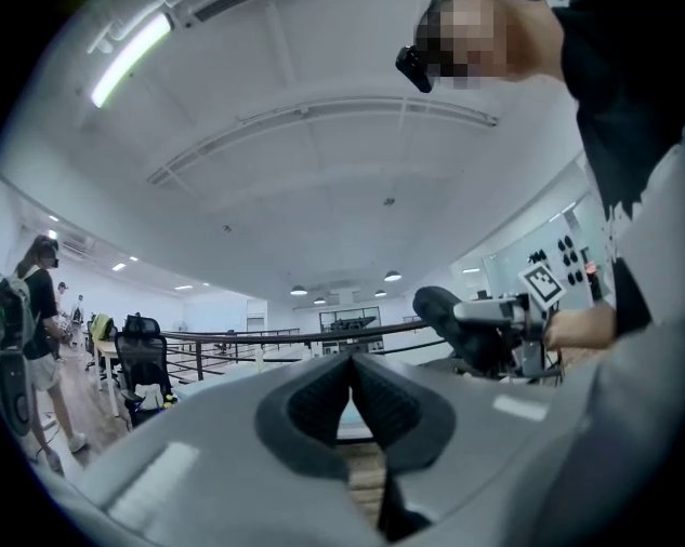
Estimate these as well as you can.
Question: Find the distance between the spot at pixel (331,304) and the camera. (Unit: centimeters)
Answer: It's 824 centimeters away.

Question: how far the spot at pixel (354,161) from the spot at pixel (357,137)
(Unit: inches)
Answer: Somewhere around 18 inches.

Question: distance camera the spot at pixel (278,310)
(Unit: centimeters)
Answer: That's 719 centimeters.

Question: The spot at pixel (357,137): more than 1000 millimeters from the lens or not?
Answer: Yes

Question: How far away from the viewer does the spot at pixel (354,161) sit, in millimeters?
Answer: It's about 2531 millimeters away.

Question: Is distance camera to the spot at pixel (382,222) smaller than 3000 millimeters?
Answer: No

